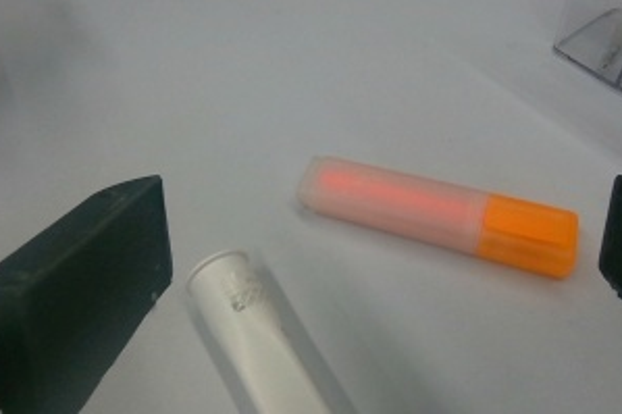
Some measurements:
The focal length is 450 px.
the orange-capped highlighter seen at column 519, row 231 estimated length - 11.3 cm.
the orange-capped highlighter seen at column 519, row 231 - width - 2.5 cm.
the orange-capped highlighter seen at column 519, row 231 range from camera - 17.3 cm.
